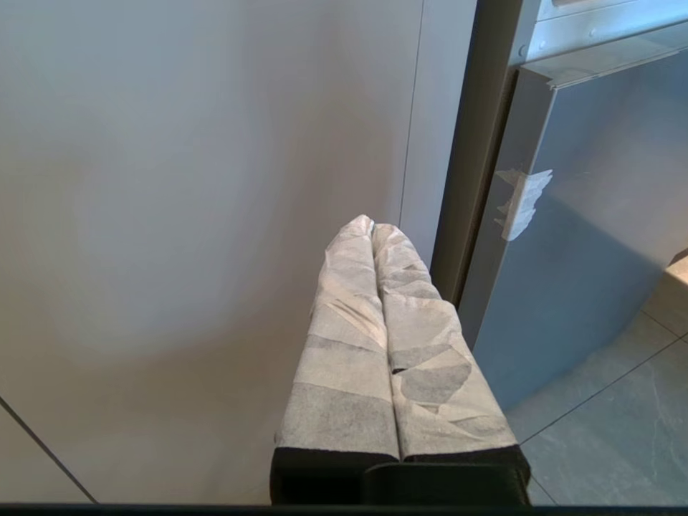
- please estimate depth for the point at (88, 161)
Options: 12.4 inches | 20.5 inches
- 12.4 inches
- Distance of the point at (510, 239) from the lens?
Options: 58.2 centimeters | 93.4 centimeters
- 58.2 centimeters
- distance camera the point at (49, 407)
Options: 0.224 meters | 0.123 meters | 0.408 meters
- 0.408 meters
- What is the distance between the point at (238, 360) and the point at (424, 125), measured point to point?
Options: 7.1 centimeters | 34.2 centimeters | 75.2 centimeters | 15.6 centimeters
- 34.2 centimeters
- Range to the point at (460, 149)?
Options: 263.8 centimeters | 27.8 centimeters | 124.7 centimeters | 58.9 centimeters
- 58.9 centimeters
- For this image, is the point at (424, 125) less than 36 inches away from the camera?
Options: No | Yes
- Yes
